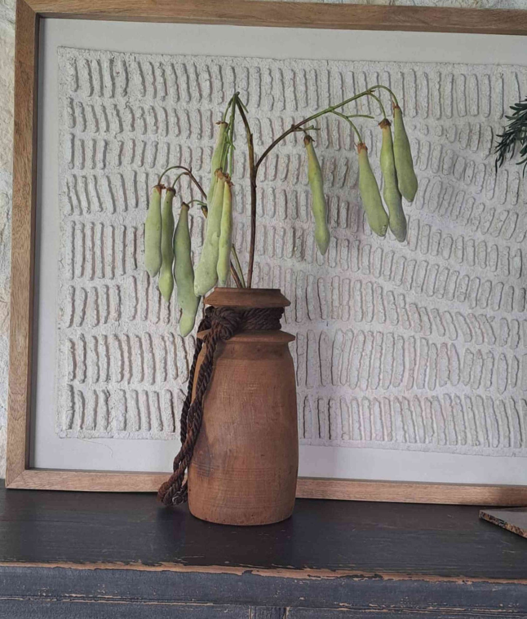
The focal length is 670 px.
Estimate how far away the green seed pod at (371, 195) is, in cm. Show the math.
Endpoints: (357, 146), (384, 236)
Actual span ≈ 9.7 cm
Span in pixels = √((384 - 357)² + (236 - 146)²) = 94 px
Depth = focal length · actual span / span in pixels = 670 · 9.7 / 94 = 69.1 cm
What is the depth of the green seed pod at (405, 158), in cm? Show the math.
Endpoints: (394, 102), (411, 202)
Actual span ≈ 10.4 cm
Span in pixels = √((411 - 394)² + (202 - 102)²) = 101 px
Depth = focal length · actual span / span in pixels = 670 · 10.4 / 101 = 69.0 cm
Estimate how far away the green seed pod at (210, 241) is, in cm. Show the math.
Endpoints: (216, 174), (207, 293)
Actual span ≈ 11.3 cm
Span in pixels = √((216 - 207)² + (293 - 174)²) = 119 px
Depth = focal length · actual span / span in pixels = 670 · 11.3 / 119 = 63.6 cm
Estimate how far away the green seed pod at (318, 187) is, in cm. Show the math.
Endpoints: (310, 136), (323, 255)
Actual span ≈ 12.7 cm
Span in pixels = √((323 - 310)² + (255 - 136)²) = 120 px
Depth = focal length · actual span / span in pixels = 670 · 12.7 / 120 = 70.9 cm
